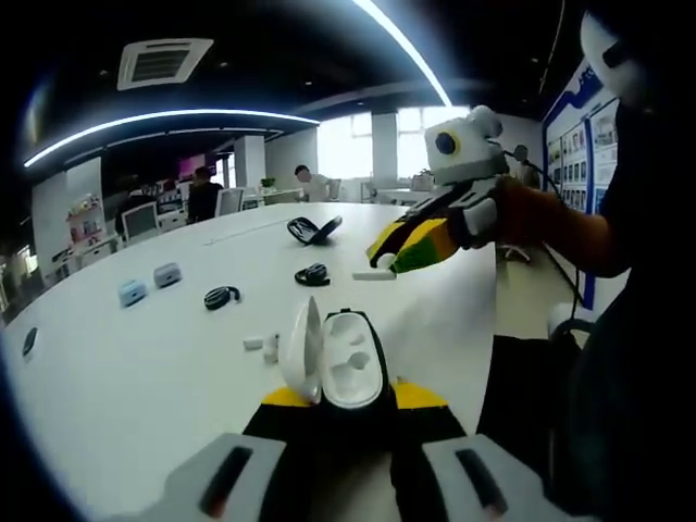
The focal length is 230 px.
The image puts the open earbud case at [350, 370] at a depth of 9 centimeters.
From where the picture was taken, the spot at pixel [509, 302] is about 148 centimeters away.
Of the spot at pixel [302, 97] and the spot at pixel [521, 290], the one with the larger depth is the spot at pixel [302, 97].
